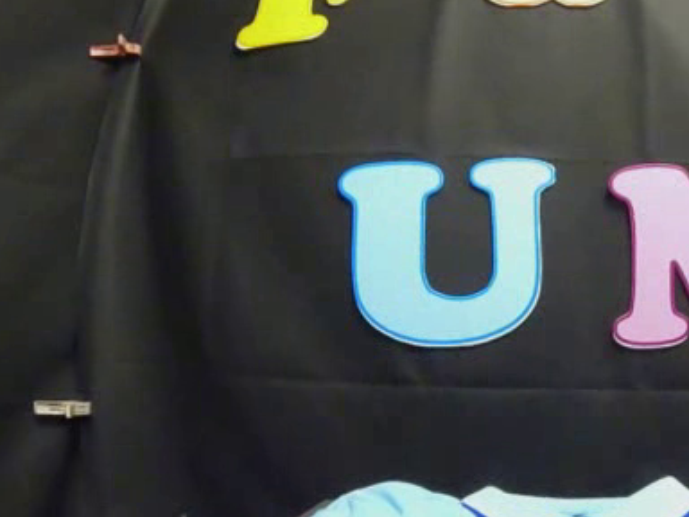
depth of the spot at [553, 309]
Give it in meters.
About 0.798 meters.
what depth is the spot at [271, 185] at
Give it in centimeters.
The spot at [271, 185] sits about 94.9 centimeters away.
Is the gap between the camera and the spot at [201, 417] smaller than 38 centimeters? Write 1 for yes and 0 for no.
0
